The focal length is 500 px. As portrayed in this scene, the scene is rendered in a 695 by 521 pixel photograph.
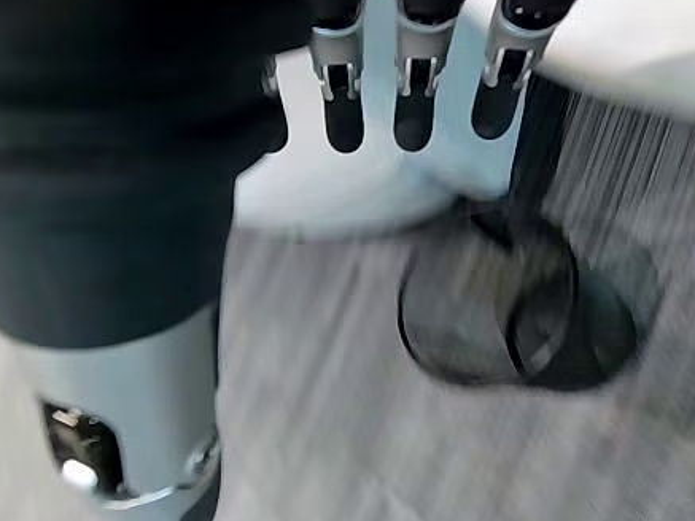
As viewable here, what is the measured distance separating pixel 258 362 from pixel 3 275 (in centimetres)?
111.8

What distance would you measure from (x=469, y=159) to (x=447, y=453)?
17.21 inches

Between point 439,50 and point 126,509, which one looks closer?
point 126,509

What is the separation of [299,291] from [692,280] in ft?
2.317

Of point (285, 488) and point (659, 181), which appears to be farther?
point (285, 488)

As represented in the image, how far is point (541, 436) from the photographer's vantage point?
27.39 inches

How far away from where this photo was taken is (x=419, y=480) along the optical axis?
80.1 centimetres

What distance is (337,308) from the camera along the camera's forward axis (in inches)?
39.95

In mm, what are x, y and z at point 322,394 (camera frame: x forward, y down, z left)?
(981, 258, 49)

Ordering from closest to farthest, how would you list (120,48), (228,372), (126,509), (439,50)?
(120,48) → (126,509) → (439,50) → (228,372)

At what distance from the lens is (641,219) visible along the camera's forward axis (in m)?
0.679

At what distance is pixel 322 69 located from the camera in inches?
5.82

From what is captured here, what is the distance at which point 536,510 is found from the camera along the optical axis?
0.676 m

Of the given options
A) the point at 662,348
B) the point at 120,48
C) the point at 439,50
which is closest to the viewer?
the point at 120,48

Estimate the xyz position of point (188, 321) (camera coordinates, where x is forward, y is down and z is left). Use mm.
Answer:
(63, 8, 20)

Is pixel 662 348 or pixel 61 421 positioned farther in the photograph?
pixel 662 348

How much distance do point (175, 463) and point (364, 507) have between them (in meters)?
0.870

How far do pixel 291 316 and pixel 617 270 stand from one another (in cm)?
64.1

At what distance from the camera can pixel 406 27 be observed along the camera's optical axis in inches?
5.27

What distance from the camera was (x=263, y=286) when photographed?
3.959ft

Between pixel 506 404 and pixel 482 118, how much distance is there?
0.653 m

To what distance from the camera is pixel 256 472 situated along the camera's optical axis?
1.034 meters

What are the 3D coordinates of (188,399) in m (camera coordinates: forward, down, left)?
(0.067, 0.019, 0.021)
